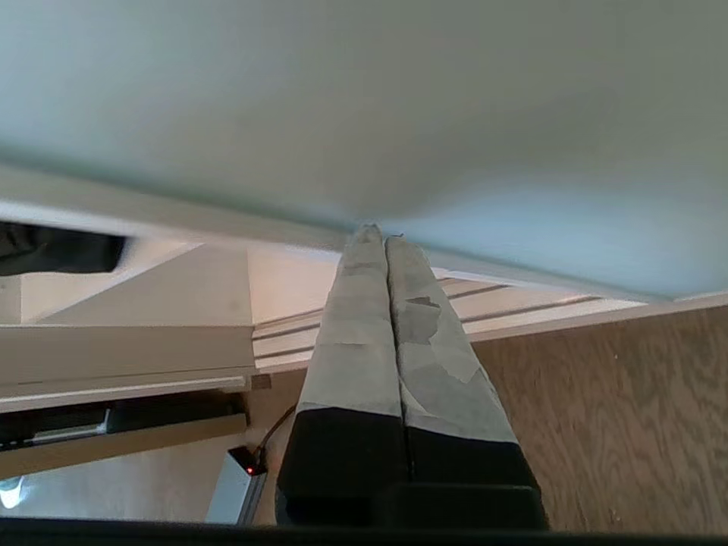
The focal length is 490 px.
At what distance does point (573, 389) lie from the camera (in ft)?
2.44

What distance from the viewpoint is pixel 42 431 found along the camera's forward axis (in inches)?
34.28

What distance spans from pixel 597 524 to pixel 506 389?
218mm

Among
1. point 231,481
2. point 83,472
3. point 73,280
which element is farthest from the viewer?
point 83,472

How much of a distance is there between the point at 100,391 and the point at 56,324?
5.50 inches

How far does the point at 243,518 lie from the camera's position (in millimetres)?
1080

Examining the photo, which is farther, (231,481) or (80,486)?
(80,486)

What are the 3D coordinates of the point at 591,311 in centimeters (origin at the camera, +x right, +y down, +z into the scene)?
(30.7, 5.2, 67.5)

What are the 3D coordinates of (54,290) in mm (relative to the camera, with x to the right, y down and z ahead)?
(-414, 24, 626)

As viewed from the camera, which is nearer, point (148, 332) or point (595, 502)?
point (595, 502)

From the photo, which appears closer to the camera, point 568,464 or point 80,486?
point 568,464

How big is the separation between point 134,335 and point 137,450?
253mm

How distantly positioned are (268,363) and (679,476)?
736 mm

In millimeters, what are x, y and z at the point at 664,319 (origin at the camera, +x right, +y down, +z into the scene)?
(406, 63, 681)

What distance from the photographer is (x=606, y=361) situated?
720 mm

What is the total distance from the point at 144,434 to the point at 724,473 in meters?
0.95

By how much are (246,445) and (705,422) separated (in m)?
0.92

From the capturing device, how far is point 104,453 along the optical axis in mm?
893

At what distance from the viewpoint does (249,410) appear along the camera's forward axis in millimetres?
1166

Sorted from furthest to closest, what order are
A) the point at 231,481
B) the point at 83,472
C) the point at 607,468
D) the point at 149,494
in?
the point at 83,472, the point at 149,494, the point at 231,481, the point at 607,468

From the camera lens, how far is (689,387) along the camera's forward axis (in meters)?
0.66

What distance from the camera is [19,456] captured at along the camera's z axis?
0.80 meters

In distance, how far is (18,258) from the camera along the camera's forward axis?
1.458 ft
